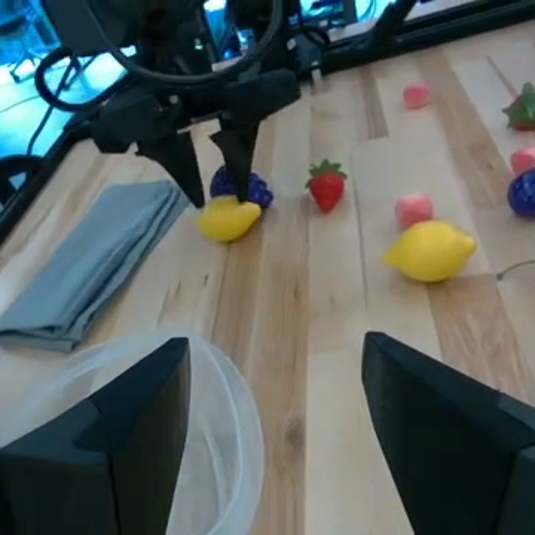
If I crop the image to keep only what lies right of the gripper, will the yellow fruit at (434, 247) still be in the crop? yes
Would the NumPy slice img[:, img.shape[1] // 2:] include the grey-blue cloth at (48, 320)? no
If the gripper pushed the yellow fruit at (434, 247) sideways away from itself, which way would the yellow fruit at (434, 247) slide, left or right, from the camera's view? right
